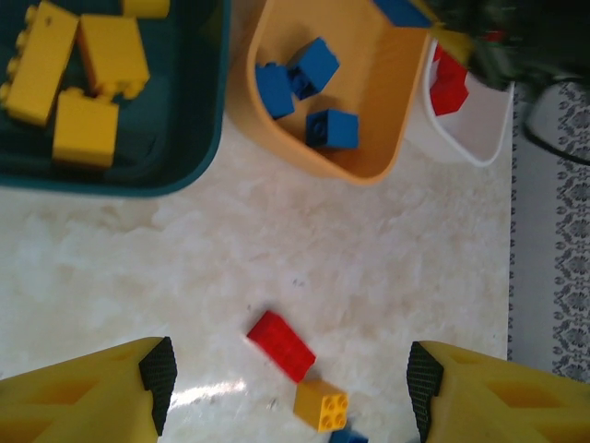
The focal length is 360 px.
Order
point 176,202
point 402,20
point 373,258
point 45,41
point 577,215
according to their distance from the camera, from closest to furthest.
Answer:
point 45,41, point 402,20, point 176,202, point 373,258, point 577,215

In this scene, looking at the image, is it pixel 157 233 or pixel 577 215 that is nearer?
pixel 157 233

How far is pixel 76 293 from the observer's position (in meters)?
0.244

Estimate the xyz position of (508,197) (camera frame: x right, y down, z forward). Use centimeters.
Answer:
(36.1, -4.5, 59.1)

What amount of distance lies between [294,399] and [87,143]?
0.285m

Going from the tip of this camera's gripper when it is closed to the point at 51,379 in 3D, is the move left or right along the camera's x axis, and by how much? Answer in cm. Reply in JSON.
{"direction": "left", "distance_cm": 4.7}

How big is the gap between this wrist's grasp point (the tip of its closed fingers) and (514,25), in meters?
0.180

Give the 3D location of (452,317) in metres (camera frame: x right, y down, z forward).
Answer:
(0.228, 0.129, 0.503)

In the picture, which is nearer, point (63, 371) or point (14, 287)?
point (63, 371)

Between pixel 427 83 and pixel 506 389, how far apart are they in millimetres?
342

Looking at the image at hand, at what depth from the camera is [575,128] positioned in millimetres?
595

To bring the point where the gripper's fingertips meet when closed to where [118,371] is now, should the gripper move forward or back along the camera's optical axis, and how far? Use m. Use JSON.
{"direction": "back", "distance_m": 0.023}

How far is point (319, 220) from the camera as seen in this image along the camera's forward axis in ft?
1.194

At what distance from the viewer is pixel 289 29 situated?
334mm

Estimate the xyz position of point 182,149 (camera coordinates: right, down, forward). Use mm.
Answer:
(-75, -53, 257)

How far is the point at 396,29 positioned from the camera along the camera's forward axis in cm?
38.7

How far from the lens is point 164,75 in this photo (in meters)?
0.270

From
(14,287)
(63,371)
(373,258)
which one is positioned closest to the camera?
(63,371)

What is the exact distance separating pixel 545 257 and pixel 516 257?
0.153ft

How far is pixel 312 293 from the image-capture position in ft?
1.184

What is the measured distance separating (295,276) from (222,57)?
202mm

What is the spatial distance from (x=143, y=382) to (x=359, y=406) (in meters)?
0.383

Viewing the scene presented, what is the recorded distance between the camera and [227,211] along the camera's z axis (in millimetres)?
306

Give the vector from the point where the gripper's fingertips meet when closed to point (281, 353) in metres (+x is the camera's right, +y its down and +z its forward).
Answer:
(-0.007, 0.079, 0.223)

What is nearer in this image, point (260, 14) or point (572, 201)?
point (260, 14)

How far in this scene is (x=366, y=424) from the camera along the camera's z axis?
1.336ft

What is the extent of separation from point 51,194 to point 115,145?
0.172 ft
